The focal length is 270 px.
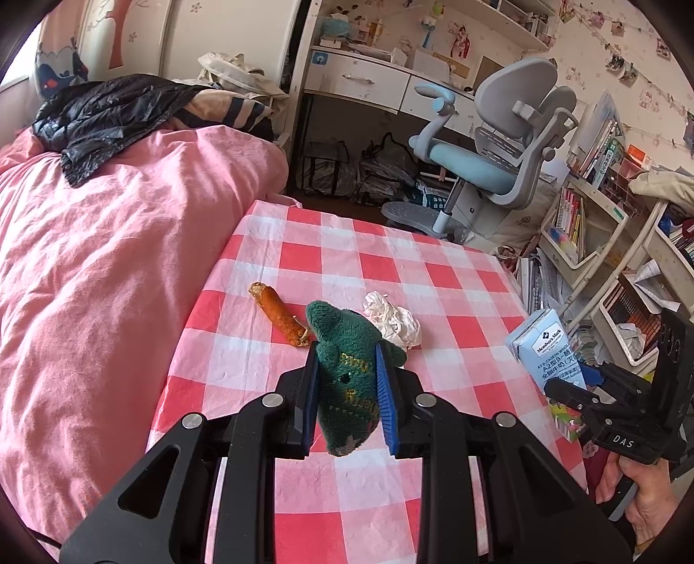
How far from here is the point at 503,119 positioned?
56.4 centimetres

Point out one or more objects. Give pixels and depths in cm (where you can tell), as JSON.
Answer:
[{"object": "crumpled white tissue", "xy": [393, 319], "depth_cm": 29.1}, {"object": "orange-brown food scrap", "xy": [280, 315], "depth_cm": 26.9}, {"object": "black jacket", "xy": [109, 113]}, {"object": "tabletop", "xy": [456, 278], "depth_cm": 42.3}, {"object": "green knit sock", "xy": [347, 373], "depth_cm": 10.3}]

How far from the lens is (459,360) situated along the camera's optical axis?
0.30m

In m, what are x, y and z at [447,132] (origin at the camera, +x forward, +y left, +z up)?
(1.061, -0.484, 0.707)

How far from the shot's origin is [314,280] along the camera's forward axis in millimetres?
339

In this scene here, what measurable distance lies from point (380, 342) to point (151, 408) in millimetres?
210

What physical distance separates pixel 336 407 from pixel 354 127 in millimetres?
1687

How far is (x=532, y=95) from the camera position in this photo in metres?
0.48

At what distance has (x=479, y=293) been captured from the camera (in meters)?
0.41

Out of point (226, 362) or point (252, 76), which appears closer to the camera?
point (226, 362)

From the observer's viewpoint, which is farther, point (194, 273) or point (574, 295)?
point (574, 295)

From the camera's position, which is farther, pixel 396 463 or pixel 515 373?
pixel 515 373

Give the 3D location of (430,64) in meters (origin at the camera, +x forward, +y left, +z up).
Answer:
(1.114, -0.494, 1.268)

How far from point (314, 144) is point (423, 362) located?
150.1cm

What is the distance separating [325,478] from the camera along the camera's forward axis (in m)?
0.17

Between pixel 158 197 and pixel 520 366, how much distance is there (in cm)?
57.6

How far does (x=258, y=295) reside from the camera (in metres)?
0.28

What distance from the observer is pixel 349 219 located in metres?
0.46
